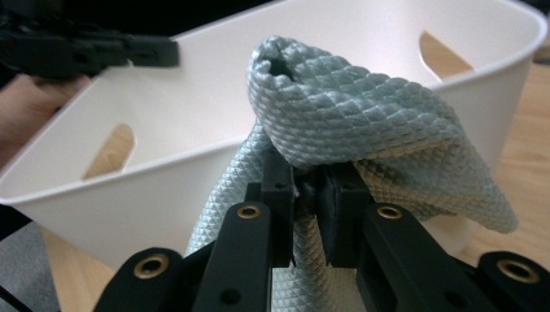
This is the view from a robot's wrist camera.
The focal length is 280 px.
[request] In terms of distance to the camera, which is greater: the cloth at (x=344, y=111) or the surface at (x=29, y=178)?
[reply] The surface at (x=29, y=178)
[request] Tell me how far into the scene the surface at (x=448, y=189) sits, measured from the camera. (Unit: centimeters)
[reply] Roughly 9.5 cm
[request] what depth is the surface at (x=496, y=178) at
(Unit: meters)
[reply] Roughly 0.223 m
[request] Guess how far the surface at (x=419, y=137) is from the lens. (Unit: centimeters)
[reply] Roughly 8.1 cm
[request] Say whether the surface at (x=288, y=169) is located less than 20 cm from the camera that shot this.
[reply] Yes
